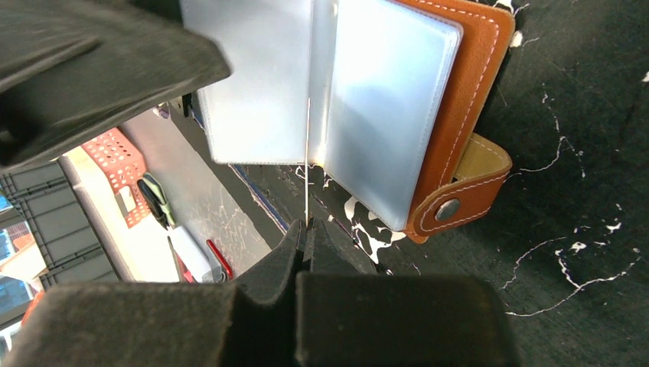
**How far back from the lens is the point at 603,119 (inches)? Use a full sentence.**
Seen from the camera, the point at 603,119 lies at a depth of 3.7 in.

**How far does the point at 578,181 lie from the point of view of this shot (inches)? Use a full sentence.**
The distance between the lens and the point at 578,181 is 4.2 in.

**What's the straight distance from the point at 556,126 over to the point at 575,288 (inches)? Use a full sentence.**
A straight line from the point at 556,126 to the point at 575,288 would be 2.4 in long.

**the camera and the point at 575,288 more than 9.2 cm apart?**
yes

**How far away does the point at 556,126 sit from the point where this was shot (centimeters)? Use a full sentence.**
The point at 556,126 sits 10.4 cm from the camera.

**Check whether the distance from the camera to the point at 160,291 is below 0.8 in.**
no

